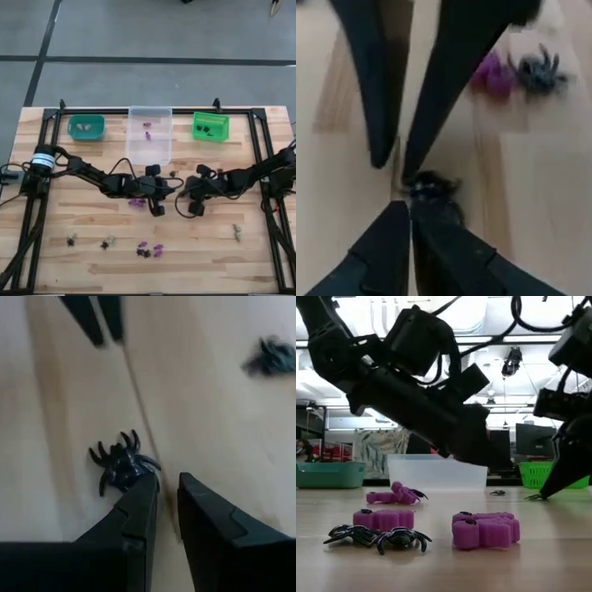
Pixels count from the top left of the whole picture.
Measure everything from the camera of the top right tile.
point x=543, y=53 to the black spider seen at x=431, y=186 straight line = 4.0 inches.
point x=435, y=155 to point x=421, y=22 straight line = 4.0 inches.
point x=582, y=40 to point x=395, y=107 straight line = 4.7 inches.
